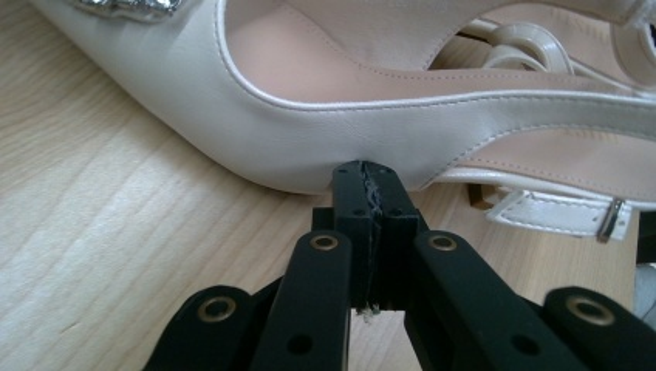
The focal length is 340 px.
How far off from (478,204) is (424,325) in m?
0.108

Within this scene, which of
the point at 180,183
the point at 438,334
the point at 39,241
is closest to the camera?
the point at 438,334

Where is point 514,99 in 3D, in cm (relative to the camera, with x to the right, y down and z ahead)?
(4.5, -2.1, 8.0)

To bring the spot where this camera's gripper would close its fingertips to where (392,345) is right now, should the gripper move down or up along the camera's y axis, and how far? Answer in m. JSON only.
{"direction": "down", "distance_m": 0.057}

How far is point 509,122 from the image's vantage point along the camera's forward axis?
0.293 feet

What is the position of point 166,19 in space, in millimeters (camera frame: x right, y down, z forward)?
(-43, -44, 88)

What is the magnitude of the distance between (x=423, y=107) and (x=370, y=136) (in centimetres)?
1.8

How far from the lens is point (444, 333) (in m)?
0.065

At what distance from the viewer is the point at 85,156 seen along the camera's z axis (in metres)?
0.100

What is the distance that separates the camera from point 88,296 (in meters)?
0.090

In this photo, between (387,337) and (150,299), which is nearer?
(150,299)

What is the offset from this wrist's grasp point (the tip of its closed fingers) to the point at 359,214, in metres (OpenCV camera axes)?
(-0.003, 0.004, -0.036)

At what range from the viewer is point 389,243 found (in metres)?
0.076

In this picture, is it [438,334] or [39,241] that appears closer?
[438,334]

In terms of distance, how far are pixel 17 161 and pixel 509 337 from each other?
124mm

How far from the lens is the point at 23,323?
0.271 ft

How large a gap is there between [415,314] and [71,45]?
13.1cm

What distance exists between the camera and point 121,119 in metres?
0.107

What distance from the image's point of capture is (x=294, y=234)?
121 mm

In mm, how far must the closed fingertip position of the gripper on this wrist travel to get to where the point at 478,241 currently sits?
83

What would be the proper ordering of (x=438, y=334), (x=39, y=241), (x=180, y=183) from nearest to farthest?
(x=438, y=334) → (x=39, y=241) → (x=180, y=183)

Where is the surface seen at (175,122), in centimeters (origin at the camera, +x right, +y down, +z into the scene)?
(-4.7, -2.0, 10.4)

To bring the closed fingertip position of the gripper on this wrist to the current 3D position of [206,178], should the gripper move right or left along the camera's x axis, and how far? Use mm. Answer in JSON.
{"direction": "left", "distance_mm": 51}

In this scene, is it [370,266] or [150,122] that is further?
[150,122]

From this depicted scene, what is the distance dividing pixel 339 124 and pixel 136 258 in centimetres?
7.0

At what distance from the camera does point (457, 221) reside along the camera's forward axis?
0.158 metres

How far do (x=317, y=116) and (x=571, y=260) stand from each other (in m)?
0.179
